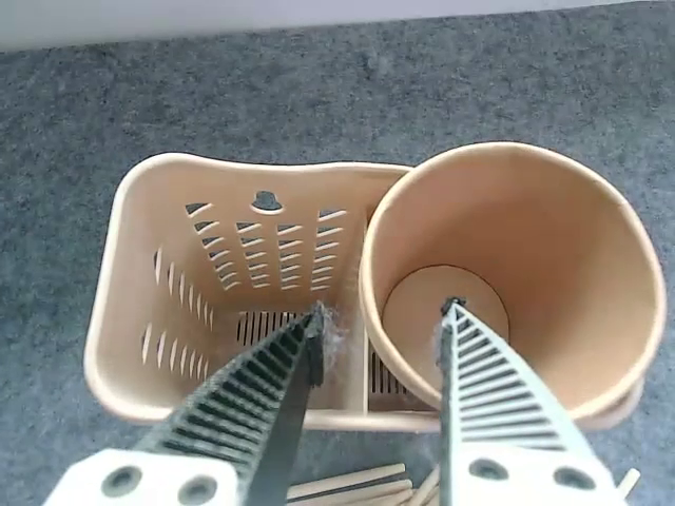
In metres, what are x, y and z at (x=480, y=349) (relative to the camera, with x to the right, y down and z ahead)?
(0.033, 0.022, 0.108)

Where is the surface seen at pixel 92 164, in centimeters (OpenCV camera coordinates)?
(-15.8, -5.6, 31.0)

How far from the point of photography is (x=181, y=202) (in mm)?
161

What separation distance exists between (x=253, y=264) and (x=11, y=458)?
17.0cm

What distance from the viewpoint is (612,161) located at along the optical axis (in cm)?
34.1

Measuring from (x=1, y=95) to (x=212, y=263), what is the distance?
0.761 feet

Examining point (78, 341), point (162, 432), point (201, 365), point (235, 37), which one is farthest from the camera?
point (235, 37)

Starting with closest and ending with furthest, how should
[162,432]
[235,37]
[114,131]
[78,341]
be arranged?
[162,432]
[78,341]
[114,131]
[235,37]

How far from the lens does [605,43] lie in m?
0.377

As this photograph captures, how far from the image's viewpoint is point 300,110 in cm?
33.6

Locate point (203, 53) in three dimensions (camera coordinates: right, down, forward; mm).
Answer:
(-97, -144, 346)

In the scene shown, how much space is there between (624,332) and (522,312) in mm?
57

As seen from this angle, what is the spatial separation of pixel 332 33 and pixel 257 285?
0.218m

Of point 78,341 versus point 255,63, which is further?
point 255,63

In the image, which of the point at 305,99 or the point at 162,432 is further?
the point at 305,99

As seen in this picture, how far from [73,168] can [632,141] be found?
38.8 cm

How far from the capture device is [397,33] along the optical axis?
365mm

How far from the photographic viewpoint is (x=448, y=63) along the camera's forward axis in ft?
1.179

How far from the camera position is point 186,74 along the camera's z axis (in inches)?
13.35

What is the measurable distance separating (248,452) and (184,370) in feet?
0.415

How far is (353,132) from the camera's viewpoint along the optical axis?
0.333 metres

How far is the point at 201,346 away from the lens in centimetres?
23.5
